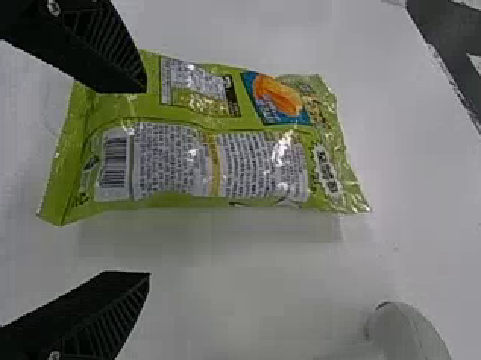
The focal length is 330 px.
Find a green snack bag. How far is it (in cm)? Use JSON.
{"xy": [226, 140], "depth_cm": 24.7}
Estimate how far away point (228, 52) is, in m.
0.381
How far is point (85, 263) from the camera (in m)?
0.220
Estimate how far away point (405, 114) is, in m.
0.426
